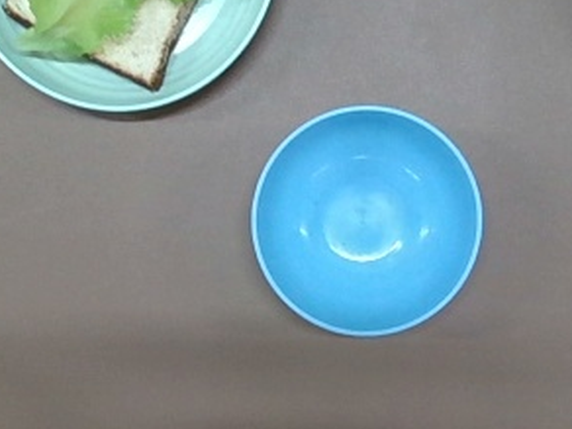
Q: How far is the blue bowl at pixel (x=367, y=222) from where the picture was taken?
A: 49.1 centimetres, roughly.
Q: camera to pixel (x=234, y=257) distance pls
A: The depth is 50.6 centimetres.
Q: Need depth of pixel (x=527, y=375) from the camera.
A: The depth is 49.9 centimetres.
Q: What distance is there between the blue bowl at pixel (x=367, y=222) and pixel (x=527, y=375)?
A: Approximately 15.0 centimetres.
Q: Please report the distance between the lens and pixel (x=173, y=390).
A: It's 51.1 centimetres away.
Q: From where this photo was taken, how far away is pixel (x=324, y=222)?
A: Somewhere near 49.1 centimetres.
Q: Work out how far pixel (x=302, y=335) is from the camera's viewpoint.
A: Approximately 50.6 centimetres.
